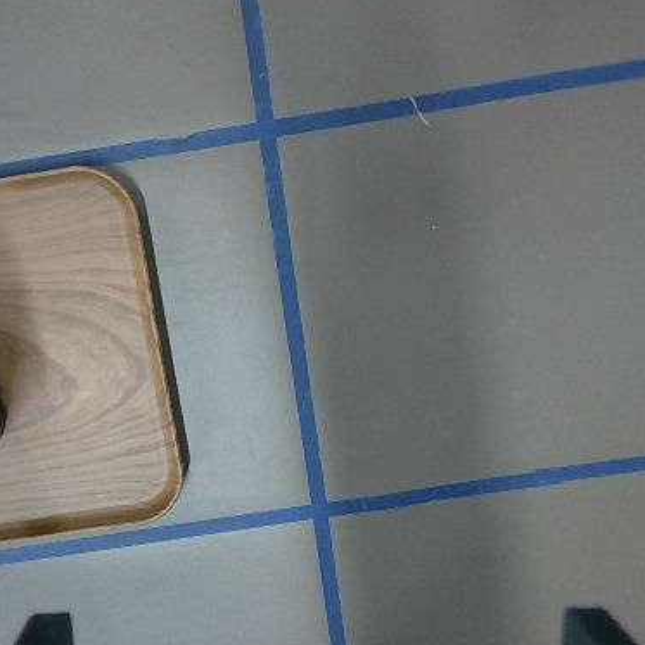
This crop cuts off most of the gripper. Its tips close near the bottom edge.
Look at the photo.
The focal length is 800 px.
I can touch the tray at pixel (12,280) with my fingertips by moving 15.5 cm left, 6.1 cm up and 32.8 cm forward.
